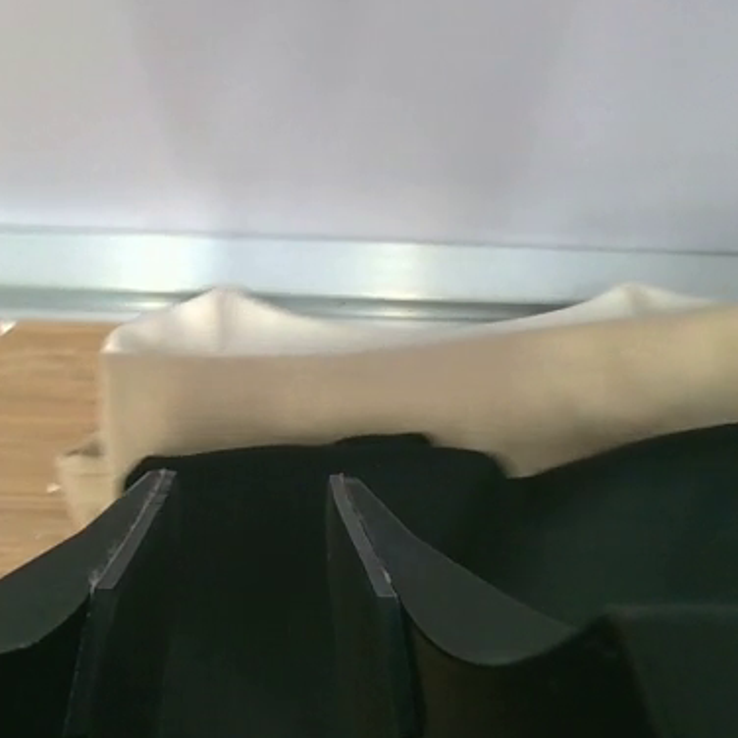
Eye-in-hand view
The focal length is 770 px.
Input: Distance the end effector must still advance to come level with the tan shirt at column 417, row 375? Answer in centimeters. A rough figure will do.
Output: About 6 centimeters along the axis.
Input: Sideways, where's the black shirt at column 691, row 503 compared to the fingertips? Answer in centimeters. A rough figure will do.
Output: 10 centimeters right or so.
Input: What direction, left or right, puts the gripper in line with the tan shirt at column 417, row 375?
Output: right
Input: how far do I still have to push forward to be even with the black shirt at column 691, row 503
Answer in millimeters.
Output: That'd be 15 millimeters.
